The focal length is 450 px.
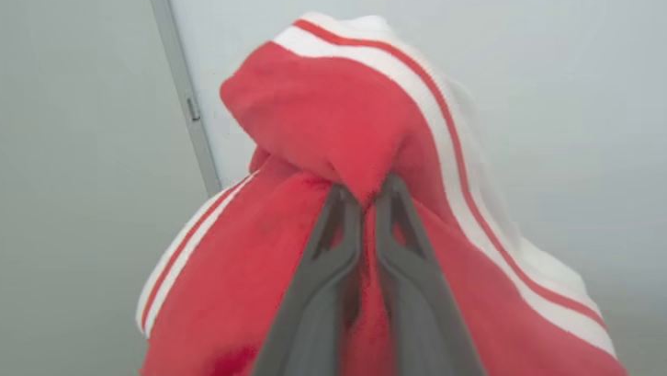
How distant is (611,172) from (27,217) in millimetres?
638

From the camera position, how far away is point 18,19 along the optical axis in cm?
46.9

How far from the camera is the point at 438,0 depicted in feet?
1.560

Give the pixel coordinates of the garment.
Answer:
[335, 114]

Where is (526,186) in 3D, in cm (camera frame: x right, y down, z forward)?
(23.8, -0.2, 53.4)

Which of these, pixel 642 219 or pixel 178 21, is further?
pixel 178 21

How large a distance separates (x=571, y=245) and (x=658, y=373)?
218mm

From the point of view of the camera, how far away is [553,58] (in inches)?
17.70

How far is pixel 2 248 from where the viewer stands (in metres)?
0.487

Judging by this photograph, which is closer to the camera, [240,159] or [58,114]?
[58,114]

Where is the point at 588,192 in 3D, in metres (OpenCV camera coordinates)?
(0.301, 0.006, 0.502)

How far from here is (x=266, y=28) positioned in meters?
0.594

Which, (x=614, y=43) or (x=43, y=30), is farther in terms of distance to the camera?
(x=43, y=30)

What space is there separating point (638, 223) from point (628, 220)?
0.011 m

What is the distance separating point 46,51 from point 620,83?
1.989 feet

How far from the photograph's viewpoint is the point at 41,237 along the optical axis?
1.712ft

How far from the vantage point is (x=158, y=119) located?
635 millimetres

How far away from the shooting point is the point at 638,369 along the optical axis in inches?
13.88
